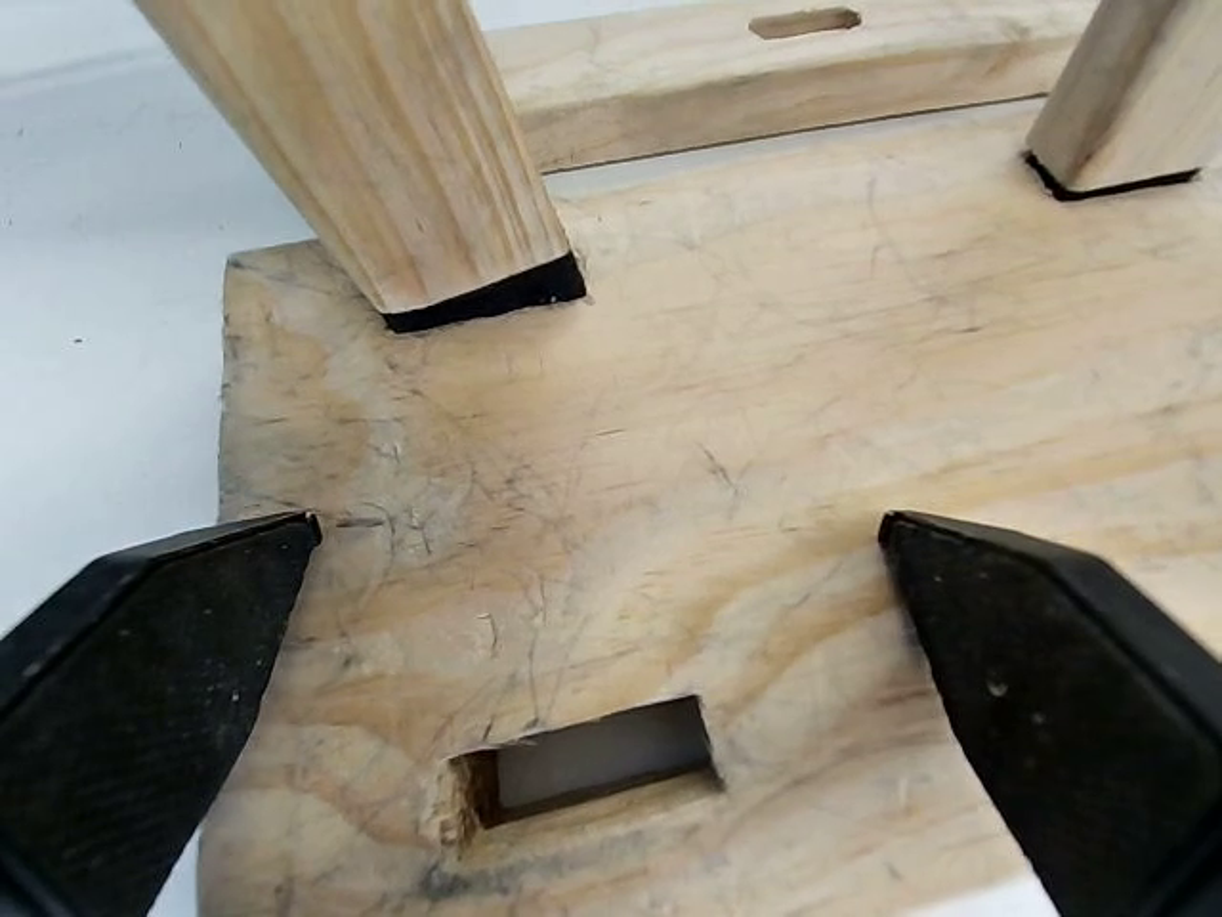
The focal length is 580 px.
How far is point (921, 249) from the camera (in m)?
0.12
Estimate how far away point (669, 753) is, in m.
0.09
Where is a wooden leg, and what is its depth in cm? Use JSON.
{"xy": [371, 104], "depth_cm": 9.0}
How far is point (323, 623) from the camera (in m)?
0.09
